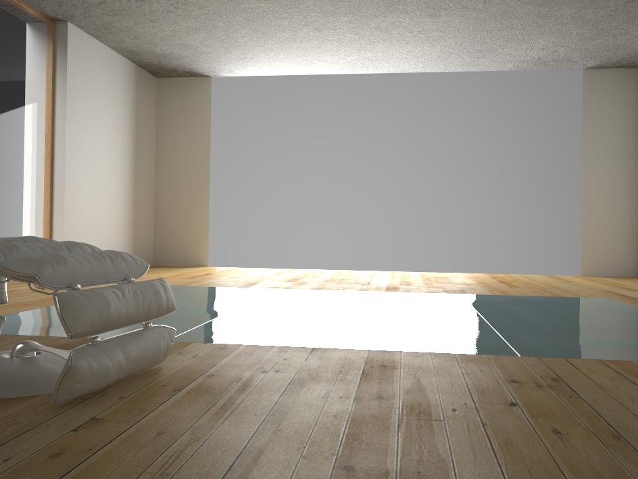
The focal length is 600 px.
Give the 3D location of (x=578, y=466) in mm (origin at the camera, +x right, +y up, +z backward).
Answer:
(526, -460, -1226)

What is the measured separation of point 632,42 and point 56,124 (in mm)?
5798

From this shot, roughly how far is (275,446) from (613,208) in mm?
6784

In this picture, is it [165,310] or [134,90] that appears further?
[134,90]

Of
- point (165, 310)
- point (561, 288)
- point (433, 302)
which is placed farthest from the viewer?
point (561, 288)

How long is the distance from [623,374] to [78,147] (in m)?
5.36

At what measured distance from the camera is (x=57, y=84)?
18.8ft

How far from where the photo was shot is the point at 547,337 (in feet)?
9.09

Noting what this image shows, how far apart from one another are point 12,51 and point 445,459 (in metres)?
5.27

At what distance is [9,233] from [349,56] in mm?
3934

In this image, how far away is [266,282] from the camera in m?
5.51

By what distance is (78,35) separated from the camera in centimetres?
588

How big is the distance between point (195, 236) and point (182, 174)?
826mm

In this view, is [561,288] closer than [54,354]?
No

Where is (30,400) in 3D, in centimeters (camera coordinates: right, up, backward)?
(-78, -43, -163)

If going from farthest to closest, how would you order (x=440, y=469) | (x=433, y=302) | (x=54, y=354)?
(x=433, y=302) > (x=54, y=354) > (x=440, y=469)

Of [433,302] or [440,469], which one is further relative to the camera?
[433,302]

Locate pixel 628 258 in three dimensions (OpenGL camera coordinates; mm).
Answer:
(3625, -217, -7014)

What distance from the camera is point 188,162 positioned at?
7734 millimetres

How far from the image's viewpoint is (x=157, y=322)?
3031 millimetres

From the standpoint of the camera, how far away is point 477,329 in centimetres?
295

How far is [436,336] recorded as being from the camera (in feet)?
8.99

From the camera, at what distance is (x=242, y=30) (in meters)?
5.87
